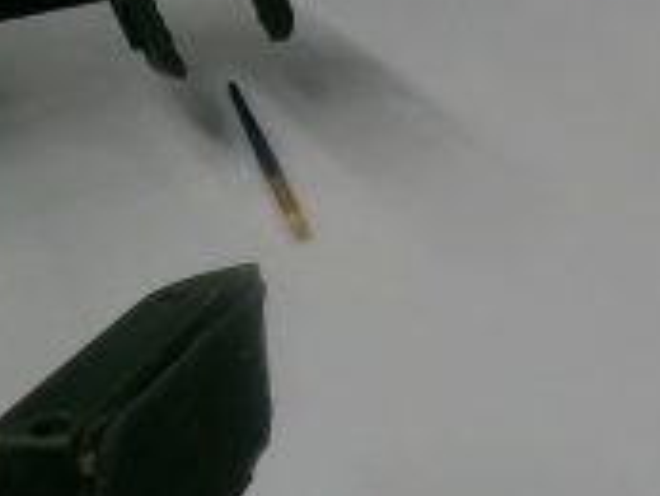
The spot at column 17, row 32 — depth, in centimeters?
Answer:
That's 57.5 cm.
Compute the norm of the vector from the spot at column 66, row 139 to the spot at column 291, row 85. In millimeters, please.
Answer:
Approximately 114 mm.
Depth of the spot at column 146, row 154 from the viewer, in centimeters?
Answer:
42.4 cm.
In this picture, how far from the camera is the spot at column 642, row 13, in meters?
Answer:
The camera is 0.500 m from the spot at column 642, row 13.
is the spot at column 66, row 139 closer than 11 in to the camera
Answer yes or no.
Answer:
No.
